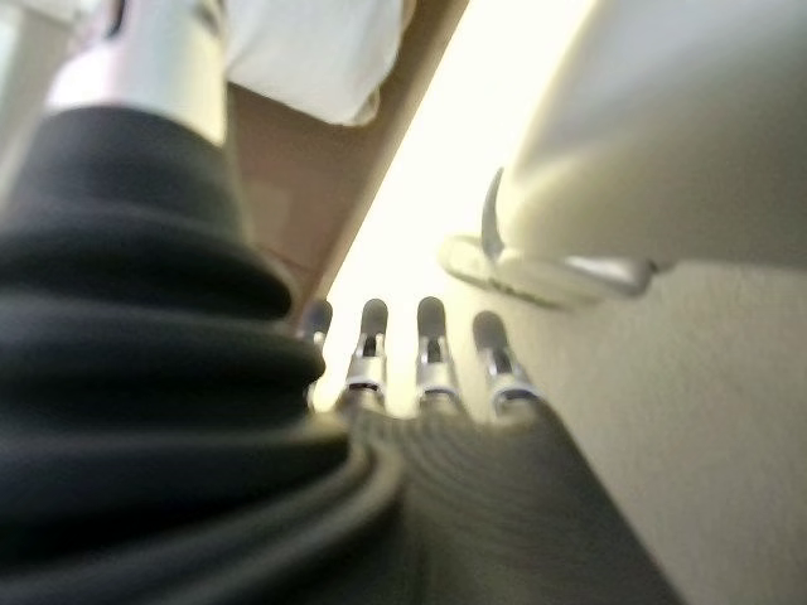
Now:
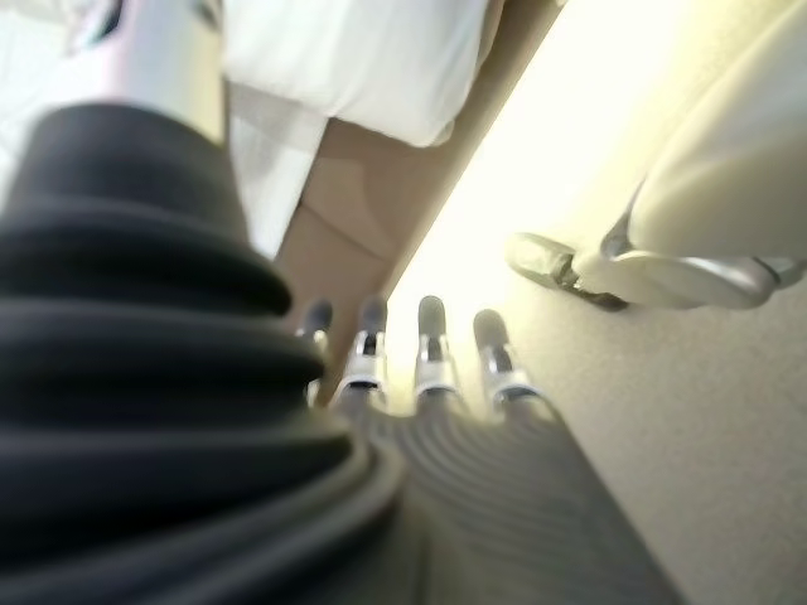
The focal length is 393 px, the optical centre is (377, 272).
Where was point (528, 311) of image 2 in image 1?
[469, 316]
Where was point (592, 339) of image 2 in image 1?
[535, 339]
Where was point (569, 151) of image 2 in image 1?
[494, 142]
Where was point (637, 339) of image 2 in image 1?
[579, 334]
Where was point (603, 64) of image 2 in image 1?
[520, 49]
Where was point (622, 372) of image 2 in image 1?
[568, 370]
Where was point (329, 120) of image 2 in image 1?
hidden
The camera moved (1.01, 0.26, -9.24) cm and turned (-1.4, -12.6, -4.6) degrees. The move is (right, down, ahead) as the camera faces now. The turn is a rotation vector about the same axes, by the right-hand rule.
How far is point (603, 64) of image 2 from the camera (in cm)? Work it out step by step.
Same point in image 1: (520, 49)
Lens distortion: too large to triangulate
Depth ≈ 55.4 cm
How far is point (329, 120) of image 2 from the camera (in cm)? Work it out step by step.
Same point in image 1: hidden, so can't triangulate
Depth ≈ 52.6 cm
